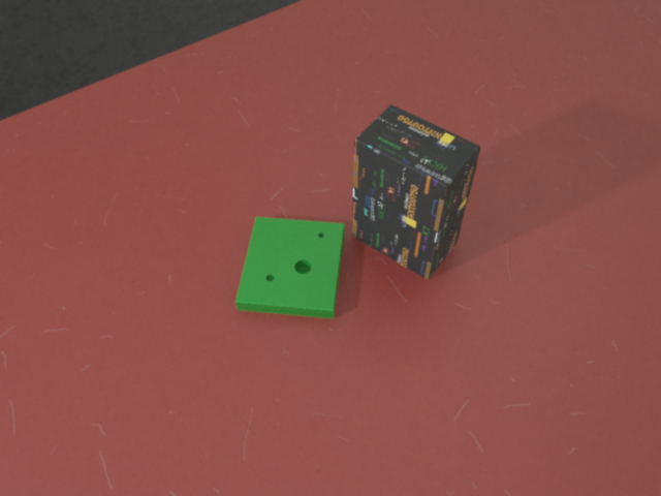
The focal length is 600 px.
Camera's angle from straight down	36°
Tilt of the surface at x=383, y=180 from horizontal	90°
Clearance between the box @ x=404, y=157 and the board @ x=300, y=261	0.5 cm
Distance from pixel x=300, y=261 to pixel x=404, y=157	9.9 cm
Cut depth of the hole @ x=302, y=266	0.7 cm
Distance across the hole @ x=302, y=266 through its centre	1.1 cm
